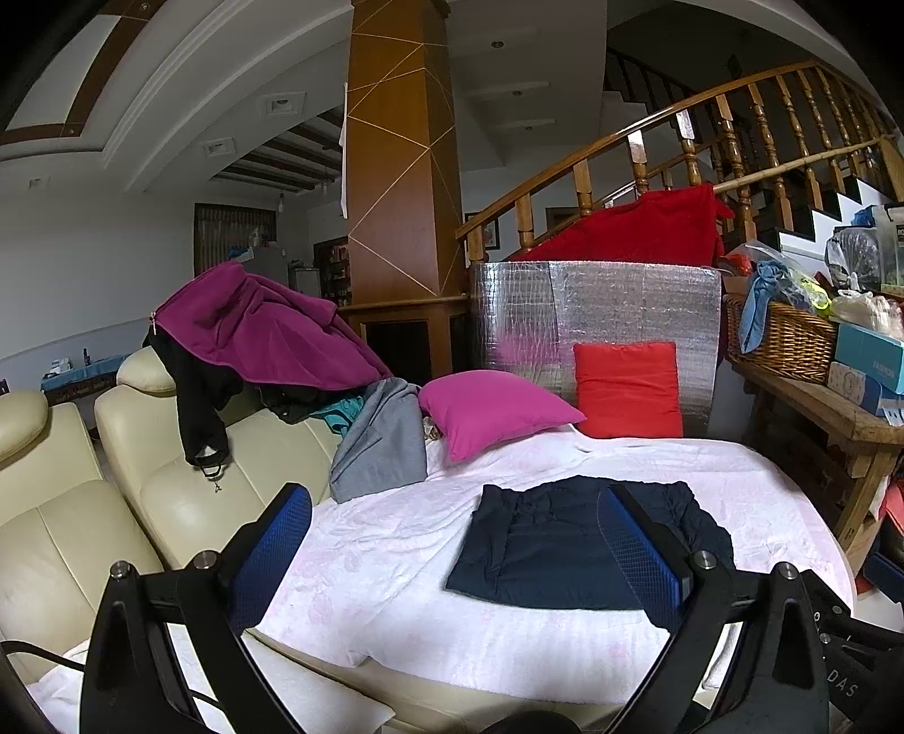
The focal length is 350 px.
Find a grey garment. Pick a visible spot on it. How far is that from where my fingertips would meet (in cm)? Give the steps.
Where the fingertips would meet: pixel (451, 473), depth: about 13.1 cm
Grey garment: pixel (381, 454), depth: about 89.8 cm
Forward = object depth - fingertip depth = 89.8 - 13.1 = 76.7 cm
Right of the fingertips: about -18.8 cm
Down from the fingertips: about 15.5 cm
Distance = sqrt(forward^2 + right^2 + down^2) = sqrt(76.7^2 + (-18.8)^2 + 15.5^2) = 80.5 cm
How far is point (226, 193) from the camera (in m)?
3.372
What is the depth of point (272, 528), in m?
0.087
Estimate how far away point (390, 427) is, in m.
0.964
